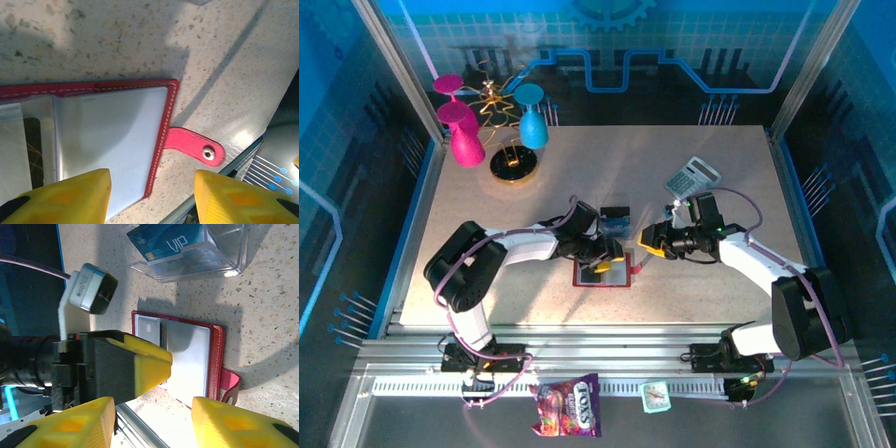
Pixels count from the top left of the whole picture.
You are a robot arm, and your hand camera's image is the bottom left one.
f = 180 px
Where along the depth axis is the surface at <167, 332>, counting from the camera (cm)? ~22.0 centimeters
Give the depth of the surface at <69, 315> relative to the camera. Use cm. ~17.3 centimeters
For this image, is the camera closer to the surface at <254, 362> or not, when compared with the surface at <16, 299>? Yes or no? Yes
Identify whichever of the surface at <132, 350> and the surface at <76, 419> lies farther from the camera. The surface at <132, 350>
